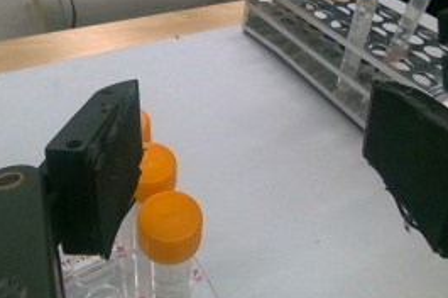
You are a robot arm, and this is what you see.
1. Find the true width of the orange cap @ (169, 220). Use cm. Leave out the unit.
2.0
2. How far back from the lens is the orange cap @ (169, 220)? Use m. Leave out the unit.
0.115
